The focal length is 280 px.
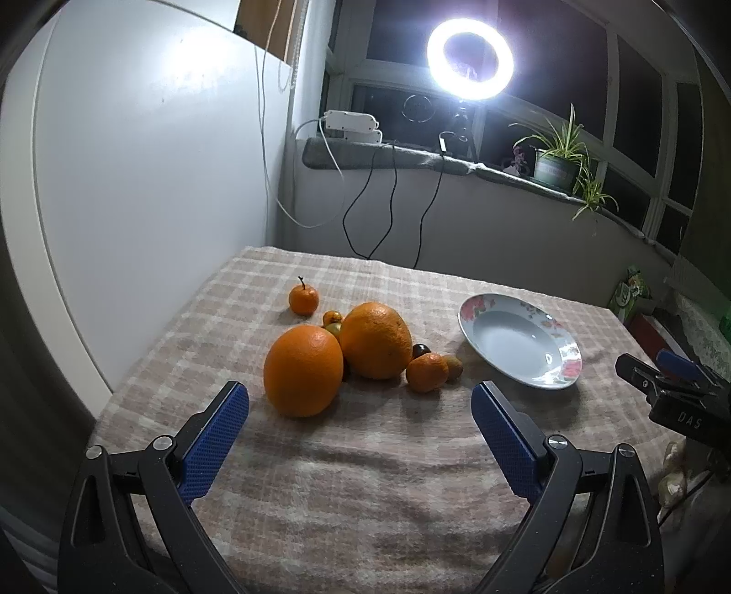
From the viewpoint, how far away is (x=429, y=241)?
28.14 inches

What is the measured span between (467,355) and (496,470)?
14.7cm

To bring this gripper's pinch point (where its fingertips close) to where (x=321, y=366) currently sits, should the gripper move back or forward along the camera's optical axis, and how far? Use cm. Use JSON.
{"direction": "forward", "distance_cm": 7.2}

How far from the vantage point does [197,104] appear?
251mm

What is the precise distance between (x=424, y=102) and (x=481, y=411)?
150.4 cm

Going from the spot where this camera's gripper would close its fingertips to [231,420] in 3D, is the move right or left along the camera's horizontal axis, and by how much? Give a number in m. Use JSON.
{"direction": "left", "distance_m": 0.047}

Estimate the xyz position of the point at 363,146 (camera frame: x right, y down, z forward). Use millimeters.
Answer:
(7, -378, 603)

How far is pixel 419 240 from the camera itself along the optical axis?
71.6 centimetres

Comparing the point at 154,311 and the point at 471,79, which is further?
the point at 471,79

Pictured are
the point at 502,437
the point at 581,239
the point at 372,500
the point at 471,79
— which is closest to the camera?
the point at 502,437

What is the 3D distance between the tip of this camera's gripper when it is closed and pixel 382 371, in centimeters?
12.0

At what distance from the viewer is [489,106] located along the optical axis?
41.09 inches

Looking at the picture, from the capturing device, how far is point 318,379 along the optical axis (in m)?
0.199

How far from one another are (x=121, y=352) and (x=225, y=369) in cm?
12.9

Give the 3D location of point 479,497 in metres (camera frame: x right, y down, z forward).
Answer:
(0.090, 0.146, 0.161)

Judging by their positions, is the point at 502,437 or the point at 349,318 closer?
the point at 502,437

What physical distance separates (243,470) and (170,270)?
0.262m

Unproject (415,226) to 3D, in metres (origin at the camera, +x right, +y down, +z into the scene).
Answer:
(0.142, -0.198, 0.691)

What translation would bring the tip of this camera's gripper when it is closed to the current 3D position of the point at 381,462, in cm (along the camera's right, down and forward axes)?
(1.6, 8.4, 5.6)

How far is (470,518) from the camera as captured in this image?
14.7 cm

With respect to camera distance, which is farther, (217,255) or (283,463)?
(217,255)

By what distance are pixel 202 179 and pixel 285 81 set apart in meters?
0.374

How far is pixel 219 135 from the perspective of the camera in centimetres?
33.1

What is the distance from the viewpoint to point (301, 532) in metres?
0.135

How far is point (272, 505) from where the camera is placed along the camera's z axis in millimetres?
148

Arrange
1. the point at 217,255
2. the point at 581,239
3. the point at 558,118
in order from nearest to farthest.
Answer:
1. the point at 217,255
2. the point at 581,239
3. the point at 558,118

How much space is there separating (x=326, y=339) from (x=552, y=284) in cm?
83.8
